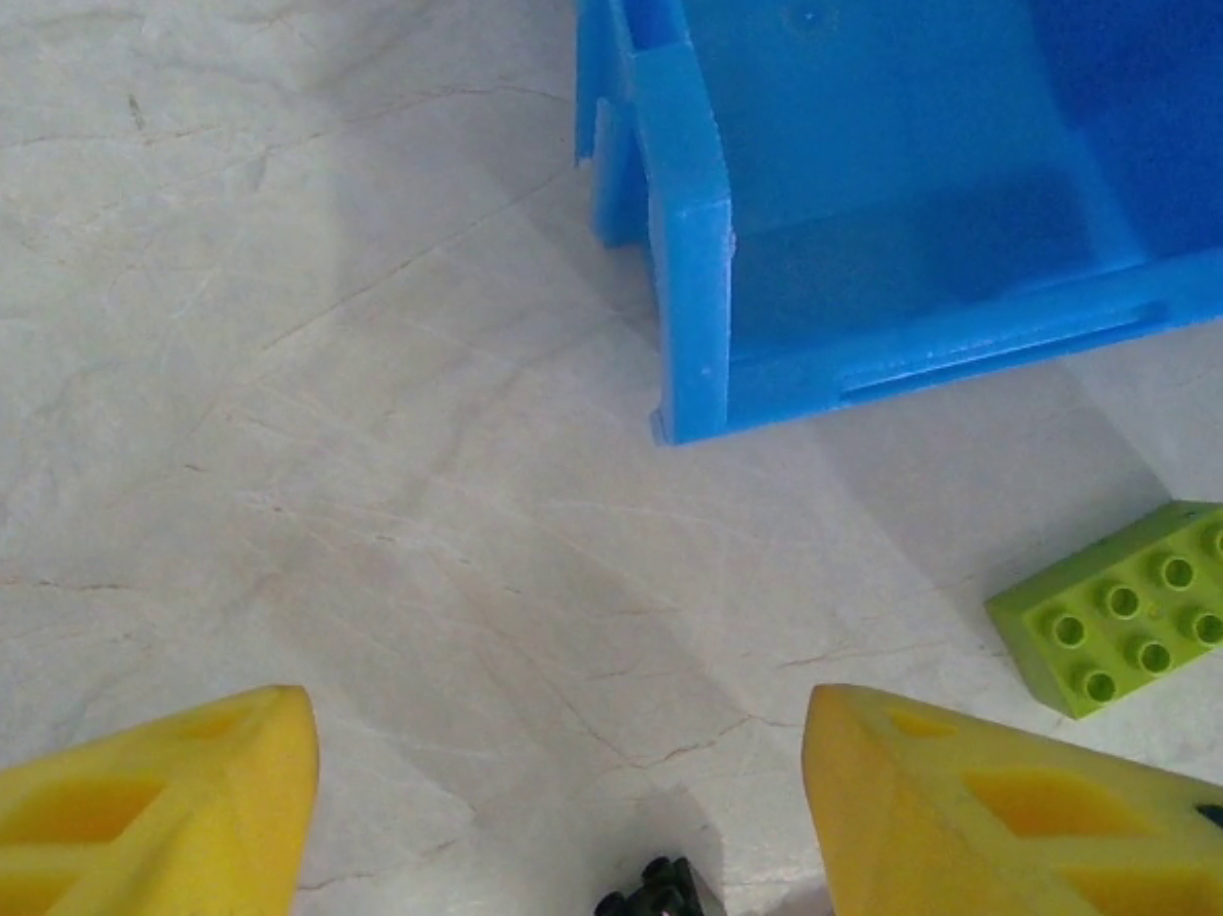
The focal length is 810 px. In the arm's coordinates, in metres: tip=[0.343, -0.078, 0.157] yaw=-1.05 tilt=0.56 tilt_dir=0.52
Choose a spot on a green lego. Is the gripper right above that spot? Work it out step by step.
Green lego: at (1125, 612)
Spot straight below the gripper: (556, 599)
Error right in the picture ≈ 0.146 m
Error up in the picture ≈ -0.002 m
Picture right, in the arm's axes = (cos(yaw), sin(yaw)) = (cos(-1.05), sin(-1.05)) = (0.498, -0.867)
Picture up, in the arm's axes = (-sin(yaw), cos(yaw)) = (0.867, 0.498)
Move = error right × picture right + error up × picture up = 0.146 × (0.498, -0.867) + (-0.002) × (0.867, 0.498) = (0.071, -0.128) m
Target = tip + move = (0.343, -0.078) + (0.071, -0.128) = (0.414, -0.206) m
Length of the move = √(0.071² + (-0.128)²) = 0.146 m
Lined up (within 0.02 m)? 0.146 ≥ 0.02, so no
